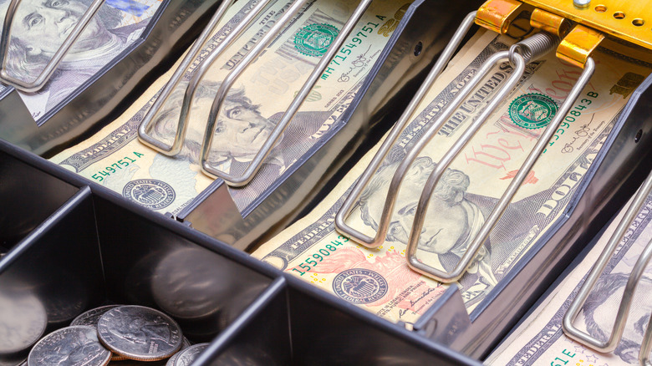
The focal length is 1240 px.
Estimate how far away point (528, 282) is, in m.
0.356
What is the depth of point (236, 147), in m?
0.409
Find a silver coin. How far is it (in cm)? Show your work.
Position in the image: (140, 332)
Edge pixels: (97, 325), (181, 341)
Size in the image = √((181 - 97)² + (341 - 325)²) = 86 px
True size ≈ 2.4 cm
Distance from the camera = focal length × true size / size in the image = 1240 × 2.4 / 86 = 34.6 cm
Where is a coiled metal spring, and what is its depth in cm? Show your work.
Position in the image: (534, 47)
Edge pixels: (509, 55), (558, 38)
Size in the image = √((558 - 509)² + (55 - 38)²) = 52 px
True size ≈ 1.6 cm
Distance from the camera = focal length × true size / size in the image = 1240 × 1.6 / 52 = 38.2 cm
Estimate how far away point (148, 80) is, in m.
0.433
